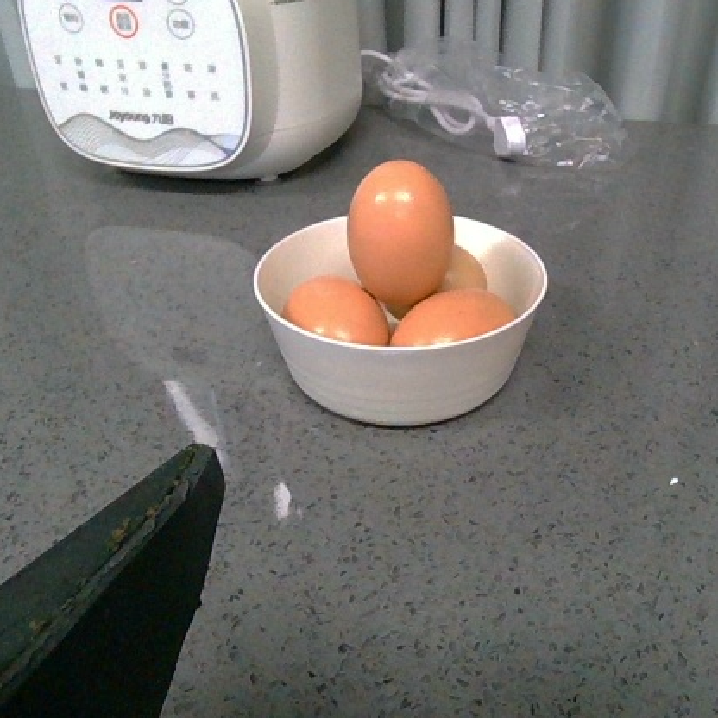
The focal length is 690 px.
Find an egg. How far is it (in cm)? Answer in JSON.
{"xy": [325, 304], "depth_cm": 27.0}
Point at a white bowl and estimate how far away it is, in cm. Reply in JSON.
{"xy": [380, 385], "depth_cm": 24.8}
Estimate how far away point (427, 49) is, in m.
0.651
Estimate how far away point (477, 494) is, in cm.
24.2
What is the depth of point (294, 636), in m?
0.193
